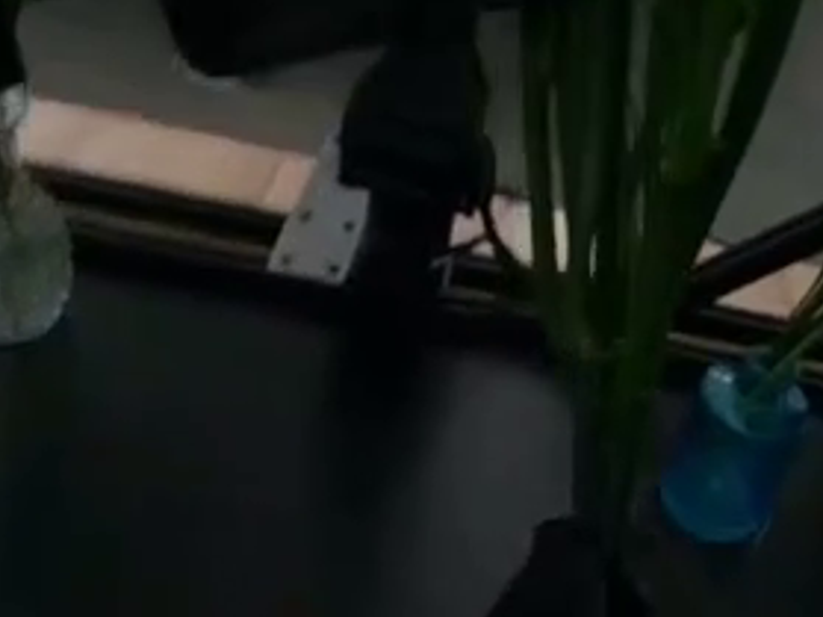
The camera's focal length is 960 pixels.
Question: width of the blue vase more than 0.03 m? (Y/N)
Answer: Y

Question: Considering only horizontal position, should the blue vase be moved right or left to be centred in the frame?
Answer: left

